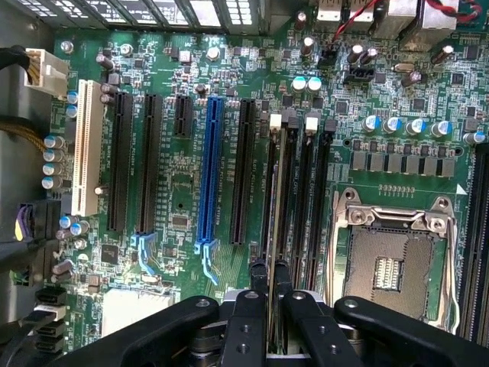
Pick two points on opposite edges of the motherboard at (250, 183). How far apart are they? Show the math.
True span ≈ 27.5 cm
Edge pixels: (49, 190), (473, 176)
Apparent span = √((473 − 49)² + (190 − 176)²) = 424 px
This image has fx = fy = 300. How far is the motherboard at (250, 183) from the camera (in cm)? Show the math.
Depth = focal length × true span / apparent span = 300 × 27.5 / 424 = 19.5 cm
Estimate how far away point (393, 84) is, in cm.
18.3
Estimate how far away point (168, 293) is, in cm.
20.2
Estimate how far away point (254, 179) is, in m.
0.19
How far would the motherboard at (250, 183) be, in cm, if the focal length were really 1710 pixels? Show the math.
Depth = focal length × true span / apparent span = 1710 × 27.5 / 424 = 110.9 cm
